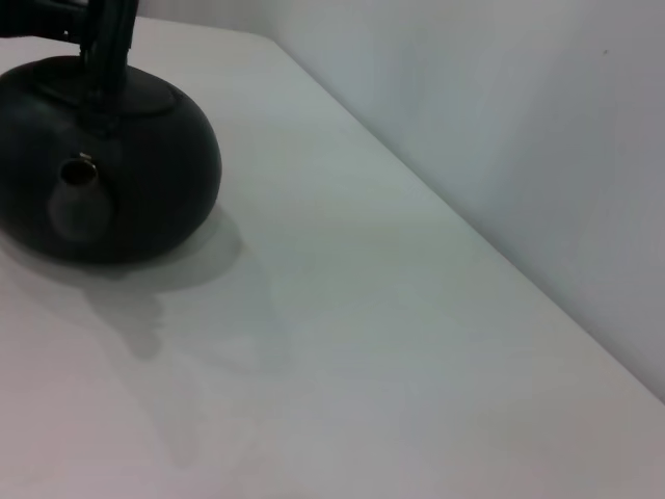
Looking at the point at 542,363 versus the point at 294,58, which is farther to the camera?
the point at 294,58

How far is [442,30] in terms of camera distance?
1.680ft

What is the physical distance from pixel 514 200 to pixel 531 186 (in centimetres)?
1.9

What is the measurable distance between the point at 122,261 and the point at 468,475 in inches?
8.16

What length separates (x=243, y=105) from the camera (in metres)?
0.599

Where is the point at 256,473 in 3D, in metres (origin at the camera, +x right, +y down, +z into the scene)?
(-0.035, 0.092, 0.263)

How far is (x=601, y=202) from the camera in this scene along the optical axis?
15.83 inches

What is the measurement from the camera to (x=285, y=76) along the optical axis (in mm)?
699

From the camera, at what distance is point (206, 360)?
31.0cm

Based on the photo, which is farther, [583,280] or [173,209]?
[583,280]

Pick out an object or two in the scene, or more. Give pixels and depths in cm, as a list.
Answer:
- pale wall (499, 114): 46.9 cm
- teapot (104, 166): 29.6 cm

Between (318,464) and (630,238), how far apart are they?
240mm

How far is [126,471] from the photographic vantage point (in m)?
0.249

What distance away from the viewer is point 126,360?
0.297m

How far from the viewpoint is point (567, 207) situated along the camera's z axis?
0.425m

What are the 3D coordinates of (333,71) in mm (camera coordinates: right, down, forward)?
(-7, -191, 668)

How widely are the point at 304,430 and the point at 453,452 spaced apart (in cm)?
7.2

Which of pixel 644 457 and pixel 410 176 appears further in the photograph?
pixel 410 176
